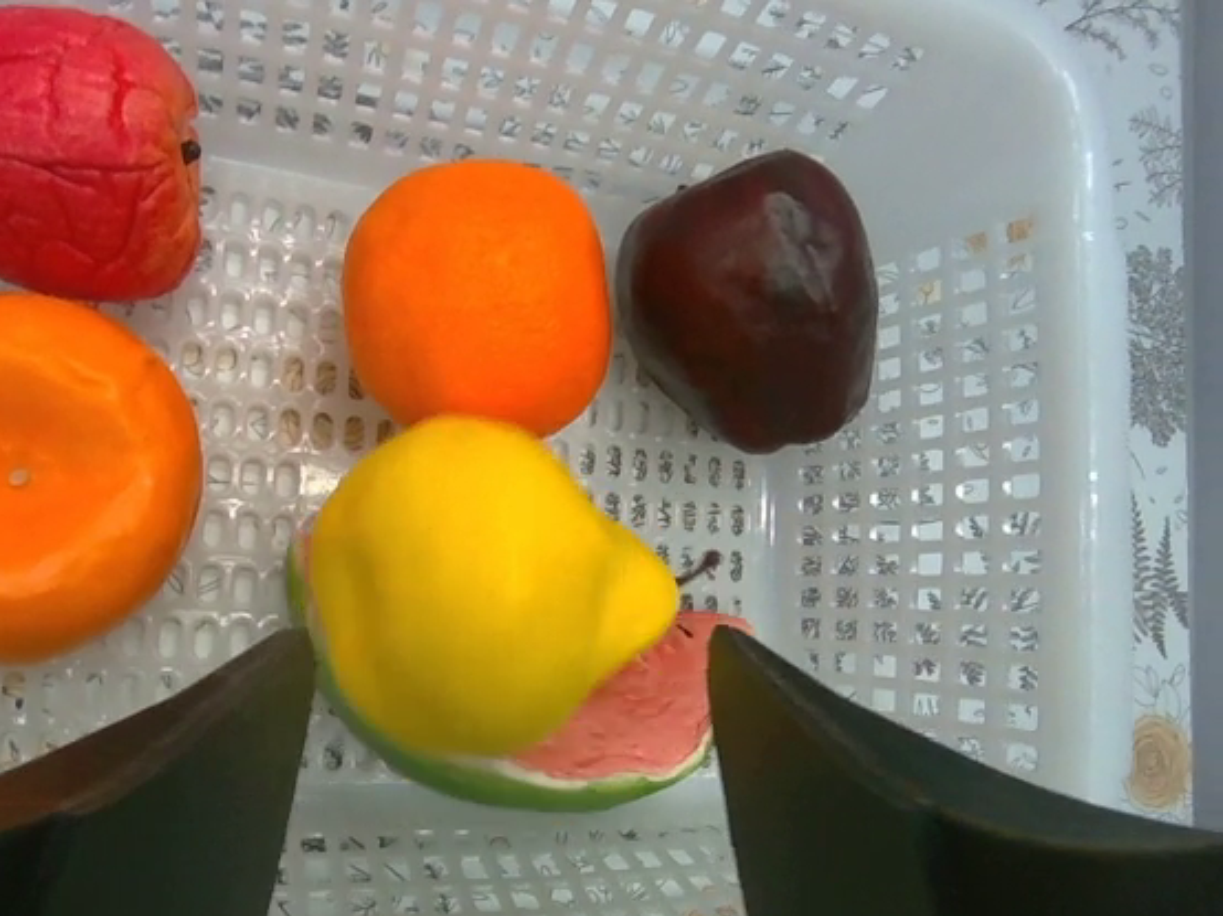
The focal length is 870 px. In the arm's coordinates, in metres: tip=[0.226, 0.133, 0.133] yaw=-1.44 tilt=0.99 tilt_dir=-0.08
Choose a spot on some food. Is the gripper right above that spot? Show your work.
Food: at (9, 458)
Spot straight below the gripper: (483, 647)
Gap right in the picture ≈ -0.093 m
Gap up in the picture ≈ 0.039 m
Picture right, in the arm's axes = (cos(yaw), sin(yaw)) = (cos(-1.44), sin(-1.44)) = (0.130, -0.991)
Picture up, in the arm's axes = (-sin(yaw), cos(yaw)) = (0.991, 0.130)
Move = gap right × picture right + gap up × picture up = -0.093 × (0.130, -0.991) + 0.039 × (0.991, 0.130) = (0.027, 0.097) m
Target = tip + move = (0.226, 0.133) + (0.027, 0.097) = (0.253, 0.230) m
Distance to move = √(0.027² + 0.097²) = 0.101 m
Lined up (within 0.02 m)? 0.101 ≥ 0.02, so no
